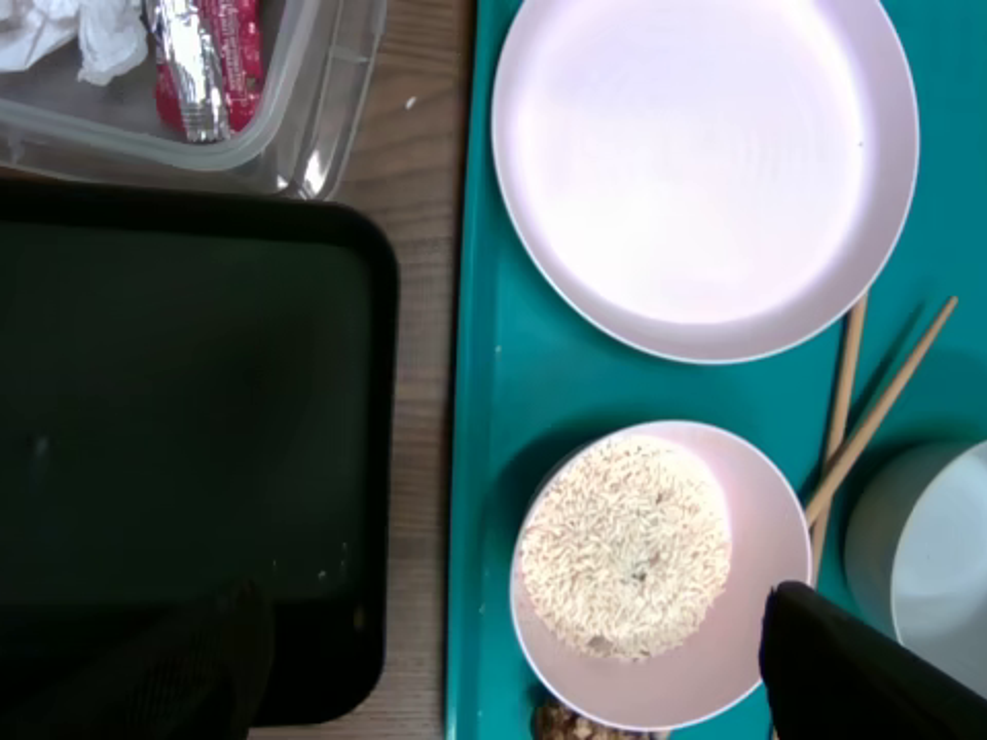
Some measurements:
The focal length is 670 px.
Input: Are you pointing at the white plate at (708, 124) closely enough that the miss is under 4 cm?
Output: No
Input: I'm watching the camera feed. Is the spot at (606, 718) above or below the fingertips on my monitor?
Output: Below
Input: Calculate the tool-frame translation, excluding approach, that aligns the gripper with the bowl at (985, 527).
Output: Right by 23.0 cm, then down by 14.0 cm
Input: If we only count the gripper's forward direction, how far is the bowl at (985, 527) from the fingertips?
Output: Approximately 18.8 cm
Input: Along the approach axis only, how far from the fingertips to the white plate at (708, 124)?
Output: Approximately 23.4 cm
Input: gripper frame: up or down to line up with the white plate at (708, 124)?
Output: Up
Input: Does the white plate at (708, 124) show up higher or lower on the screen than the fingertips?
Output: Higher
